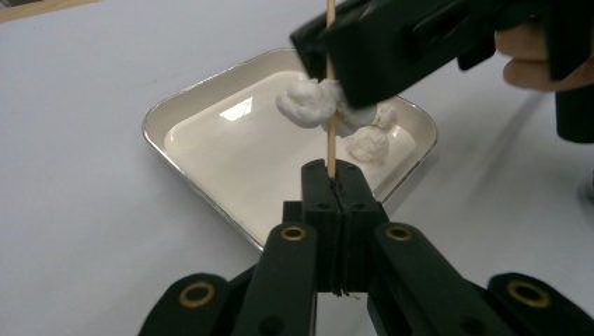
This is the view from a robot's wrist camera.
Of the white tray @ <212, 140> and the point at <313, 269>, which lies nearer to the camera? the point at <313, 269>
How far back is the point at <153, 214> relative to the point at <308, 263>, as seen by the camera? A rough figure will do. roughly 106 mm
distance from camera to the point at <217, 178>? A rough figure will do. roughly 183 mm
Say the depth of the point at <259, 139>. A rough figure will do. roughly 208 mm
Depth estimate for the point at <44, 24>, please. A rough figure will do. roughly 293 mm
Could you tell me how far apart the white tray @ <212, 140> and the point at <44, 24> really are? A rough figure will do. roughly 242 mm
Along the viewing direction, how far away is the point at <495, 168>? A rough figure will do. roughly 205 mm
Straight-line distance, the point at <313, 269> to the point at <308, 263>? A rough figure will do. roughly 2 mm
